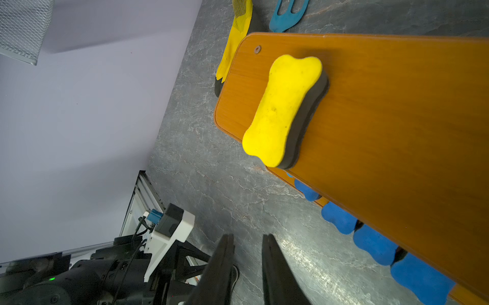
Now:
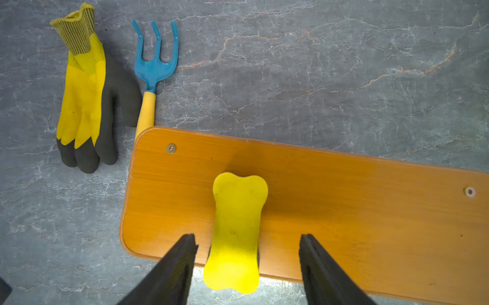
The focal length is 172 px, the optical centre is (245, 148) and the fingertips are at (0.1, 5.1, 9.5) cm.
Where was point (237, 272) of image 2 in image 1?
[267, 144]
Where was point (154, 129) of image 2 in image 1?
[251, 35]
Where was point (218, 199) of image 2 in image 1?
[271, 78]
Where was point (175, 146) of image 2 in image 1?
[260, 47]
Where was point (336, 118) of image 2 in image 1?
out of view
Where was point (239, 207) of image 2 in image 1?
[286, 86]
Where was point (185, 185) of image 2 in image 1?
[258, 80]
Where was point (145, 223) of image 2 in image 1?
[227, 106]
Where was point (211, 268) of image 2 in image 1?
[248, 136]
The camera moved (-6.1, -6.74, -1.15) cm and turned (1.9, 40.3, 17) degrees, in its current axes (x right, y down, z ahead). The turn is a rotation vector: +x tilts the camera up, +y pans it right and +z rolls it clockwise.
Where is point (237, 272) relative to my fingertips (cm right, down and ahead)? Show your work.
Same point in image 1: (267, 144)
Lens distortion: small
Without the rotation = (267, 144) rotated by (-1.9, -40.3, -17) degrees = (134, 163)
Disparity in y = 163 − 272 = -109 px
Pixels from centre = 163 − 148 = 15 px
Depth = (focal length × move down − pixels from centre × move ahead) ÷ disparity = (172 × (-6.74) − 15 × (-1.15)) ÷ (-109) = (-1159.28 − (-17.25)) ÷ (-109) = -1142.03 ÷ (-109) = 10.5 cm
Right of the camera ≈ -0.5 cm
Down from the camera ≈ 7.1 cm
From the fingertips = (right, down, depth) − fingertips = (-0.5, 7.1, 10.5) − (0.1, 5.1, 9.5) = (-0.6, 2.0, 1.0) cm
If I closed now, would that point be between the fingertips? no
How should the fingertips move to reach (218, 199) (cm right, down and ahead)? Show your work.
Same point in image 1: (271, 78)
Lens distortion: small
Without the rotation = (271, 78) rotated by (-1.9, -40.3, -17) degrees = (113, 86)
Disparity in y = 86 − 199 = -113 px
Pixels from centre = 86 − 148 = -62 px
Depth = (focal length × move down − pixels from centre × move ahead) ÷ disparity = (172 × (-6.74) − (-62) × (-1.15)) ÷ (-113) = (-1159.28 − 71.3) ÷ (-113) = -1230.58 ÷ (-113) = 10.9 cm
Right of the camera = (x − centre x) × depth ÷ focal length = (218 − 245) × 10.9 ÷ 172 = -1.7 cm
Down from the camera = (y − centre y) × depth ÷ focal length = (199 − 148) × 10.9 ÷ 172 = 3.2 cm
From the fingertips = (right, down, depth) − fingertips = (-1.7, 3.2, 10.9) − (0.1, 5.1, 9.5) = (-1.8, -1.9, 1.4) cm
If I closed now, would that point be between the fingertips? no
